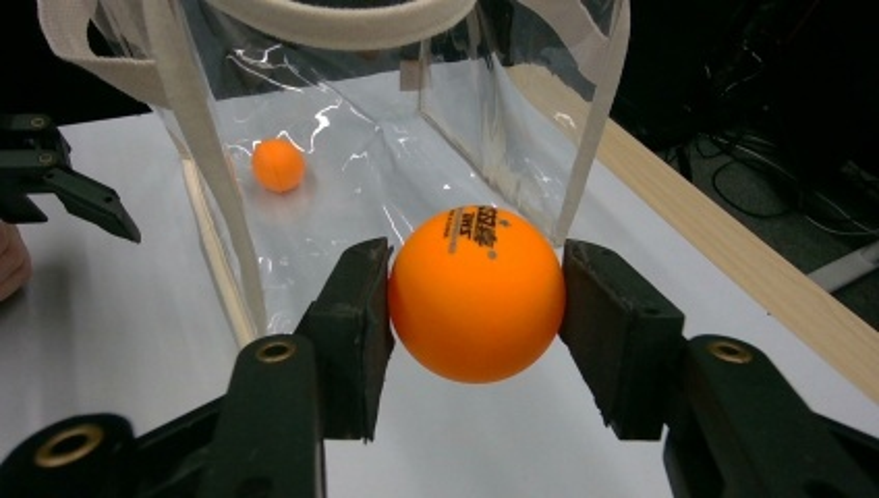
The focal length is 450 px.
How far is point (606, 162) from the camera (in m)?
0.468
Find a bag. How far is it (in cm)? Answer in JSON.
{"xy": [438, 98], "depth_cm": 45.2}
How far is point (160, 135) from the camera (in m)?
0.384
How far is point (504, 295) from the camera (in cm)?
7.6
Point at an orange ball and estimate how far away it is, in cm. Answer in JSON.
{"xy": [477, 281], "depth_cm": 7.5}
